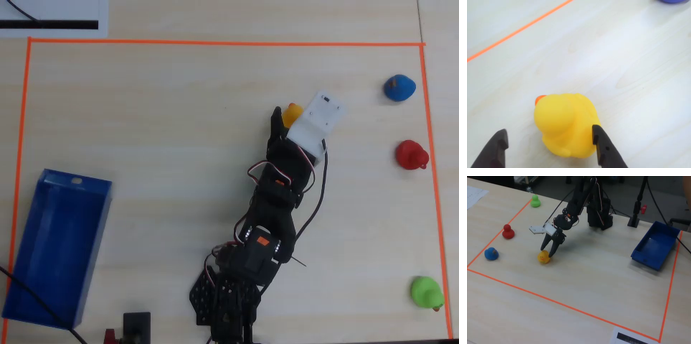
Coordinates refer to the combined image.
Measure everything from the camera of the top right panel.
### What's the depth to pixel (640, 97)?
~0.145 m

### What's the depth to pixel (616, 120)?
~0.136 m

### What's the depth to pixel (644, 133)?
~0.125 m

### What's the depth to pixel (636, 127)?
~0.128 m

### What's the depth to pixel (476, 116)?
~0.168 m

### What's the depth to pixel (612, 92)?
~0.154 m

